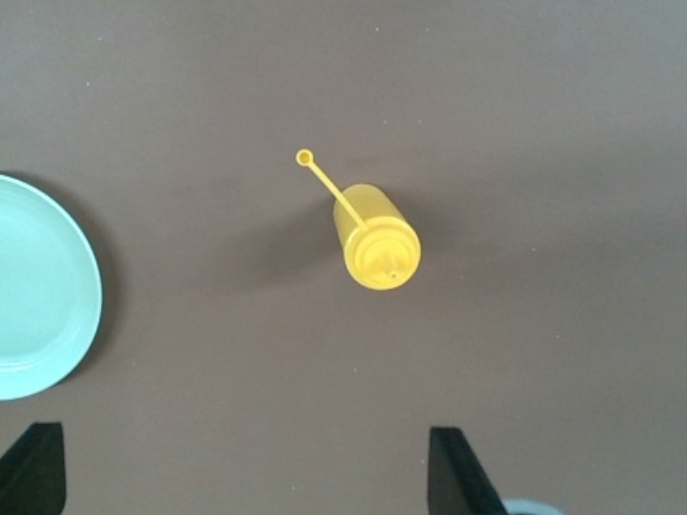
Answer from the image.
**Question:** Which of the two, the spot at column 520, row 323 or the yellow squeeze bottle at pixel column 379, row 243, is further from the camera?
**Answer:** the spot at column 520, row 323

**Question:** Which of the two, the spot at column 461, row 302 or the spot at column 150, row 24, is further from the camera?
**Answer:** the spot at column 461, row 302

**Question:** Which of the two, the spot at column 328, row 514 or the spot at column 196, row 34, is further from the camera?
**Answer:** the spot at column 328, row 514

**Question:** What depth would a depth sensor at the camera report for the spot at column 289, row 233?
**Answer:** ~525 millimetres

